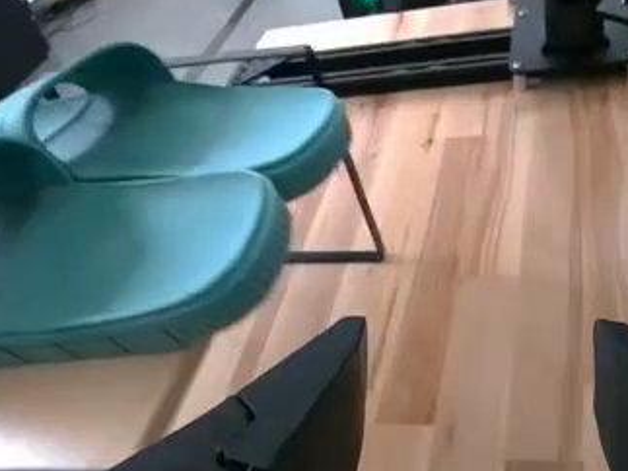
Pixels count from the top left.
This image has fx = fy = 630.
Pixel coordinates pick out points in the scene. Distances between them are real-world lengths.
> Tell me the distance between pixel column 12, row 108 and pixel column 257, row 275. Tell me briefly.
About 0.181 meters, straight-line.
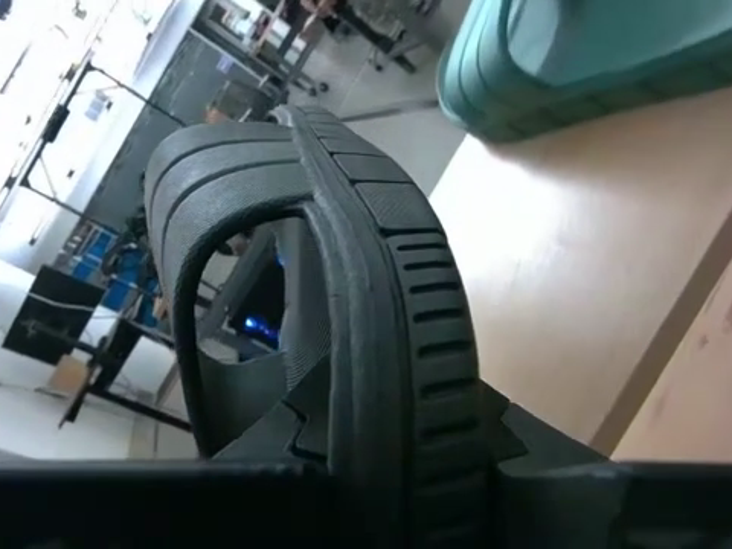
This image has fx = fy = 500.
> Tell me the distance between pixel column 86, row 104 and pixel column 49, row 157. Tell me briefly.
About 0.491 meters, straight-line.
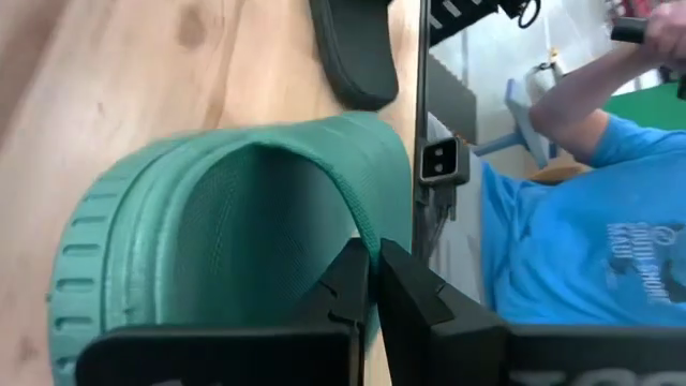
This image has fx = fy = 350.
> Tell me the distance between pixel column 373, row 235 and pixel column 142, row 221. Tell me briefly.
About 0.058 meters, straight-line.
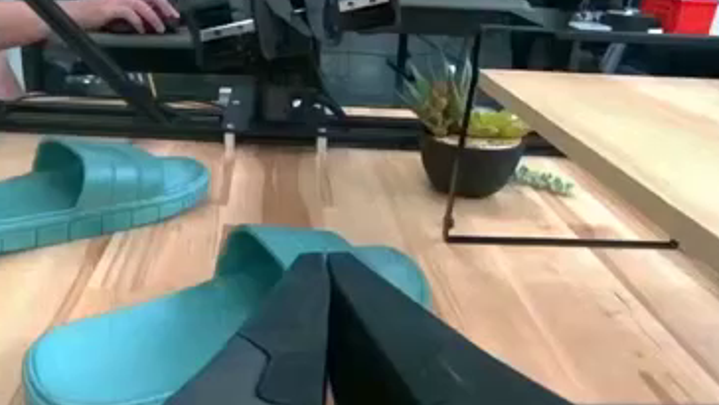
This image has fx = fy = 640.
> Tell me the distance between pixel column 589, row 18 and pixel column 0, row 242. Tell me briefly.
About 2.479 meters, straight-line.
